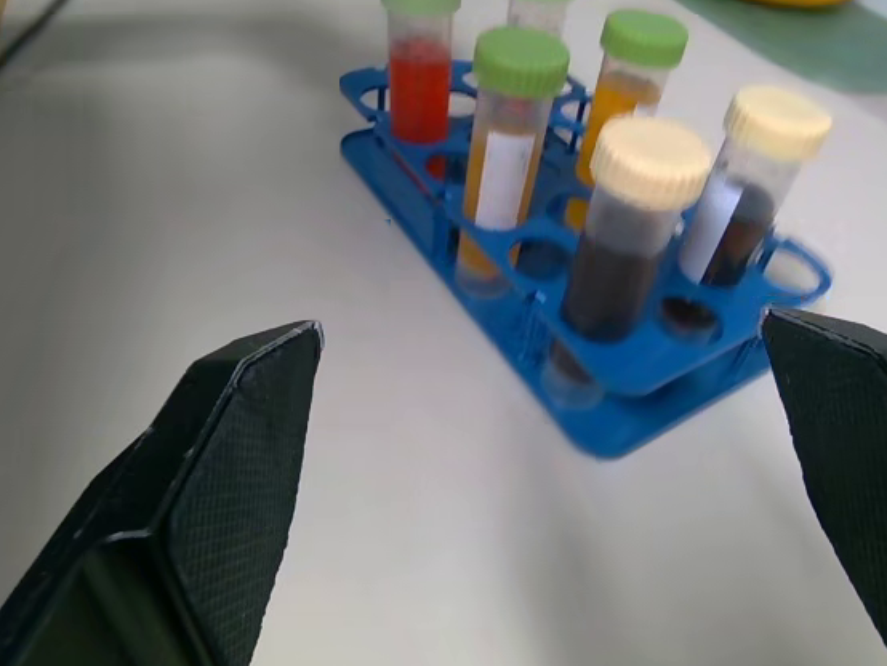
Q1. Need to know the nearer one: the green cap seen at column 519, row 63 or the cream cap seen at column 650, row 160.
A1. The cream cap.

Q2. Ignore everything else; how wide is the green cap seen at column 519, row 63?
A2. 33 millimetres.

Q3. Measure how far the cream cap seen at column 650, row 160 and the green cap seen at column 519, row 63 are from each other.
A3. 66 millimetres.

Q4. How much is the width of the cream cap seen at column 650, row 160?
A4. 33 millimetres.

